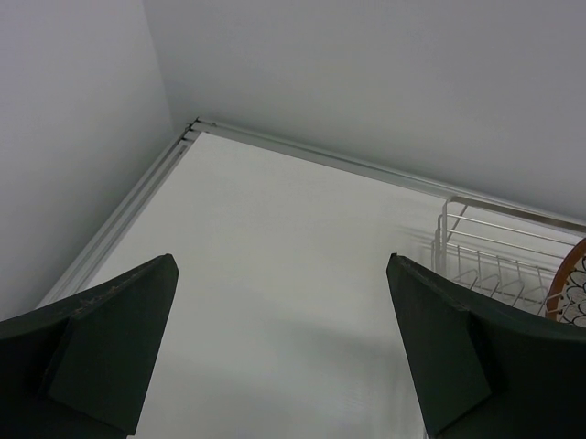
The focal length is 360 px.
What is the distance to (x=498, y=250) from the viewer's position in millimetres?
581

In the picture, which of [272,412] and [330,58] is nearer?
[272,412]

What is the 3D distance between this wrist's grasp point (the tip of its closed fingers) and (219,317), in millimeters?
357

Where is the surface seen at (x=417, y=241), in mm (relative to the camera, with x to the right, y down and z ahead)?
(195, 36, 579)

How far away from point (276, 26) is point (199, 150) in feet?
0.840

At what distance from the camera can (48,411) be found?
0.075 m

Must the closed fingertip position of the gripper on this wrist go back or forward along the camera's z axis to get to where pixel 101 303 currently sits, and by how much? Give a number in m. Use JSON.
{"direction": "back", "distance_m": 0.055}

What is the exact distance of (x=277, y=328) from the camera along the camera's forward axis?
1.543 ft

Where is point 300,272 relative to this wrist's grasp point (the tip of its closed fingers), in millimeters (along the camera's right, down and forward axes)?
(13, 58, 376)

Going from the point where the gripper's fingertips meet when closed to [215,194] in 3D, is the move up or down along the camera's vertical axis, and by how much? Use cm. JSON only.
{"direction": "up", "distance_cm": 6.1}

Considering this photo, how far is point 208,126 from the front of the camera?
73.2cm

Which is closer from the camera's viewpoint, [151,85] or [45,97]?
[45,97]

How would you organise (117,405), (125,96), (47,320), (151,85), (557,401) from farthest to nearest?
(151,85) → (125,96) → (117,405) → (47,320) → (557,401)

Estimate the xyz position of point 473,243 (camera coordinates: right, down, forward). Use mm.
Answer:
(291, 40, 586)

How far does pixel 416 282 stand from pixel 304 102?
0.594m

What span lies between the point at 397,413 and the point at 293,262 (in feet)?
0.774

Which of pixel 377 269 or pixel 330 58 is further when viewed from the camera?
pixel 330 58

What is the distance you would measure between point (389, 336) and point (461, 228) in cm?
24.5

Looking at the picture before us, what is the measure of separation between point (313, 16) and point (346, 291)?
0.416 m

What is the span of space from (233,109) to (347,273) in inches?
16.17

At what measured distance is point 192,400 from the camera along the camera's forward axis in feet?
1.355

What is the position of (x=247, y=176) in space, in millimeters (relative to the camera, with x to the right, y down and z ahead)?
(-87, -76, 638)

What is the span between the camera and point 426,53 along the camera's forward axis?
534mm

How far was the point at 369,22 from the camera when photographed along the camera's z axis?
52.6 centimetres

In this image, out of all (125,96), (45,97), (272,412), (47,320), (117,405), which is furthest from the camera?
(125,96)

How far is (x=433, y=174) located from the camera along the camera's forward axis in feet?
2.264

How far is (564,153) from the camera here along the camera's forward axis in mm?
582
